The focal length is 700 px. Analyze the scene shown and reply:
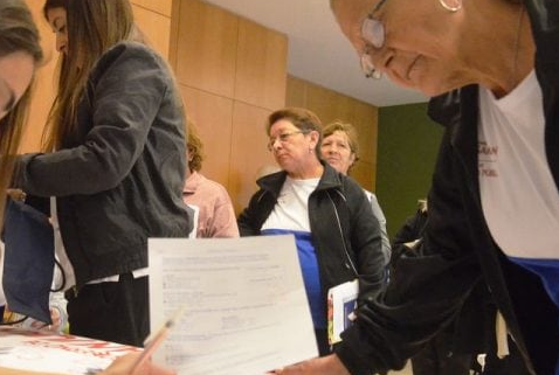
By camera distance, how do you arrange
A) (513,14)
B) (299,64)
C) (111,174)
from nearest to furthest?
(513,14), (111,174), (299,64)

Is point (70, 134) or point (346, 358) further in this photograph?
point (70, 134)

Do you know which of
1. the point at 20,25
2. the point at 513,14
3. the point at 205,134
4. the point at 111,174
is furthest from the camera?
the point at 205,134

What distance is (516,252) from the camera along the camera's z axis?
102 centimetres

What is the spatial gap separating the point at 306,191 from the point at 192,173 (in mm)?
695

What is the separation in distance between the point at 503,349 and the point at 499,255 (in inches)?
79.2

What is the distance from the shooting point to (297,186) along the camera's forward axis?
325 cm

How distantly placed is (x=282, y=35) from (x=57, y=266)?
5079 mm

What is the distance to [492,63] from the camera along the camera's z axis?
108 cm

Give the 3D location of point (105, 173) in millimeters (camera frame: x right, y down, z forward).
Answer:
(-337, -27, 1353)

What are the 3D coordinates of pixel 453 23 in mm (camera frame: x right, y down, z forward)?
(263, -248, 1085)

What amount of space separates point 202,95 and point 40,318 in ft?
13.8

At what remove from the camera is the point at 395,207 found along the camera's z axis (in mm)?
8494

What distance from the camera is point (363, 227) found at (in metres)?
3.03

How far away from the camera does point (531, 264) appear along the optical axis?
3.32 feet

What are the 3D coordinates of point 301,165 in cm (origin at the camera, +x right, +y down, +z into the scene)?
(10, -10, 326)

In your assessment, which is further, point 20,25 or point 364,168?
point 364,168

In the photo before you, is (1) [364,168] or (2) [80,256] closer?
(2) [80,256]

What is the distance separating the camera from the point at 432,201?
1.26 metres

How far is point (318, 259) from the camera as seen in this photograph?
295cm

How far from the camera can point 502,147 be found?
3.60 ft

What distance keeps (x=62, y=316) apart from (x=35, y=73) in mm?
963

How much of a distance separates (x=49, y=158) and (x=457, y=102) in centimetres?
77
